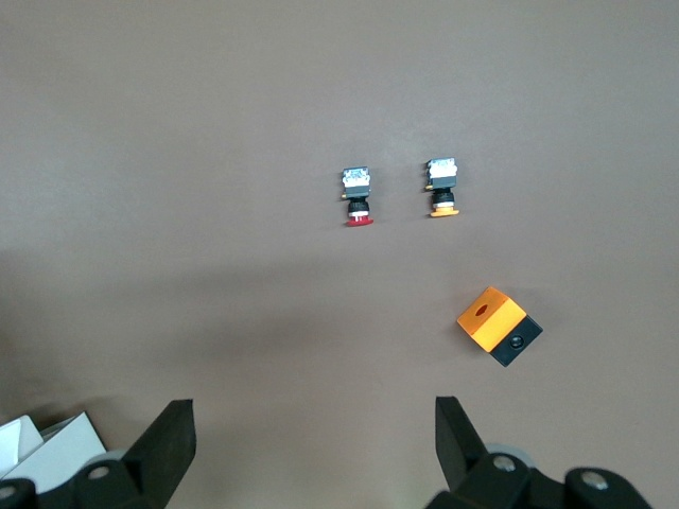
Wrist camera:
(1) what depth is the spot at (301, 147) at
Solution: Depth: 57.4 cm.
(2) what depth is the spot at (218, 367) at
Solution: Depth: 62.3 cm.
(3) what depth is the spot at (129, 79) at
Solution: Depth: 56.3 cm.
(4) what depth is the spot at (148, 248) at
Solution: Depth: 59.8 cm.
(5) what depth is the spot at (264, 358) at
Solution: Depth: 62.0 cm.
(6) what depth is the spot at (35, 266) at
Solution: Depth: 60.3 cm.
